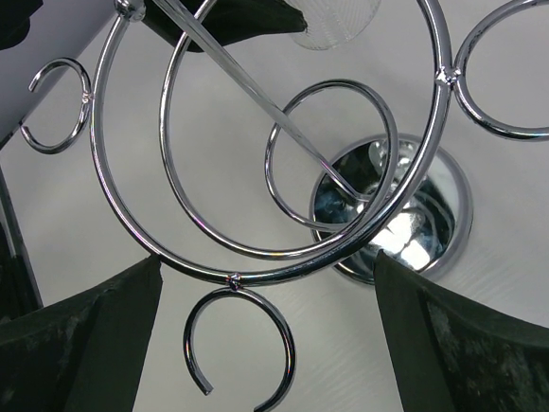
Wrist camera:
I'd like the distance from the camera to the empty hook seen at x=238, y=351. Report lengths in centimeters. 38.2
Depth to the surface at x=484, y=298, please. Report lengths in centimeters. 29.4
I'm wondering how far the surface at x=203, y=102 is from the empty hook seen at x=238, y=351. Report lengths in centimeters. 30.5
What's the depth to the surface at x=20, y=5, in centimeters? 24.4
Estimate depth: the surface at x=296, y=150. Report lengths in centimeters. 40.5
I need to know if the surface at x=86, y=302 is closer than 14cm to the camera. Yes
